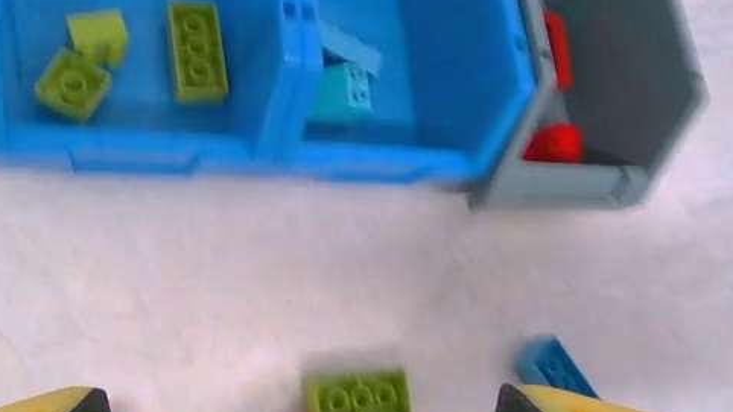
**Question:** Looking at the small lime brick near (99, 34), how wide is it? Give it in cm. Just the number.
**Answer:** 3.2

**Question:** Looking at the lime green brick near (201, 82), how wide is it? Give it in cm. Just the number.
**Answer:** 3.2

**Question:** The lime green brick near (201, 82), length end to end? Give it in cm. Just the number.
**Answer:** 6.8

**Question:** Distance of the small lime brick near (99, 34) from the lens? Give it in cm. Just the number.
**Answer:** 34.9

